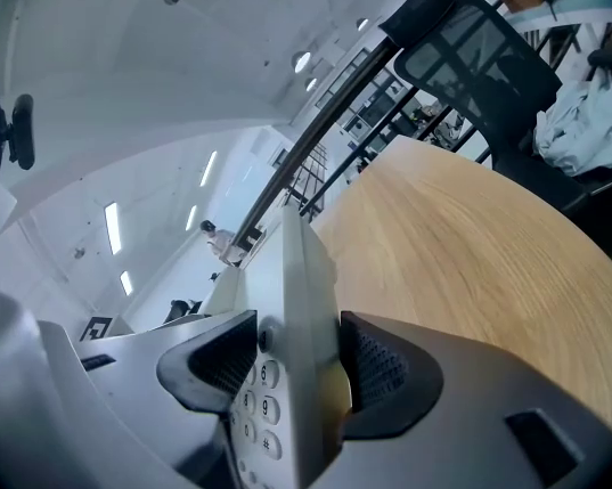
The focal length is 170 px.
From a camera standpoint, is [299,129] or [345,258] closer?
[345,258]

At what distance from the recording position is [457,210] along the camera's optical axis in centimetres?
20.5

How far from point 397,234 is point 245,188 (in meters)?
5.18

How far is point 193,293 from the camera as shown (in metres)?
4.27

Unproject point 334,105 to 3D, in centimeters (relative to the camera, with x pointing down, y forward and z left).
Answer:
(-55.1, 55.5, -11.8)

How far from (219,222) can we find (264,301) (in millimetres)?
5792

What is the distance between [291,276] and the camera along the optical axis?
10.4cm

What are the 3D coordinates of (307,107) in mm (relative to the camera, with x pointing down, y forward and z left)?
(-4865, 5048, -63)

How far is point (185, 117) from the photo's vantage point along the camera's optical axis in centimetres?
132.1

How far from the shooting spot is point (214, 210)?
514.0 centimetres

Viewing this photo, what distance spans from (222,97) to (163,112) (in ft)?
5.29

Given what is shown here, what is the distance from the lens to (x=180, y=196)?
3970 mm

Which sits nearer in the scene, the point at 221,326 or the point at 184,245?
the point at 221,326

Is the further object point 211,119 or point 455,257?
point 211,119

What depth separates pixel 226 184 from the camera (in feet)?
15.86

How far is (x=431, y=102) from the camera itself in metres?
3.66

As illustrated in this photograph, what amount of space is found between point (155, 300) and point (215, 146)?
15.080 feet
